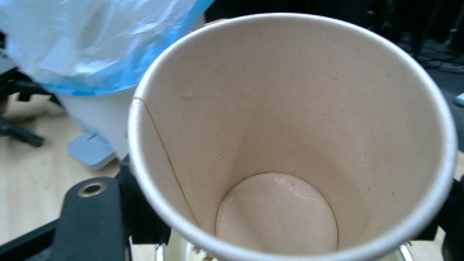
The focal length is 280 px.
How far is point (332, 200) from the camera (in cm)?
14.3
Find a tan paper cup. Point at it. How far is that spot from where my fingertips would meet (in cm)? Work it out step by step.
Where the fingertips would meet: at (270, 130), depth ≈ 11.2 cm
Tan paper cup: at (292, 129), depth ≈ 14.5 cm
Ahead = object depth - fingertip depth = 14.5 - 11.2 = 3.3 cm
Right of the fingertips ≈ 1.4 cm
Down from the fingertips ≈ 0.2 cm
Total distance = √(ahead² + right² + down²) = √(3.3² + 1.4² + 0.2²) = 3.6 cm
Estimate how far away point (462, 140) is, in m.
1.252
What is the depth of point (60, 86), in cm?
28.0
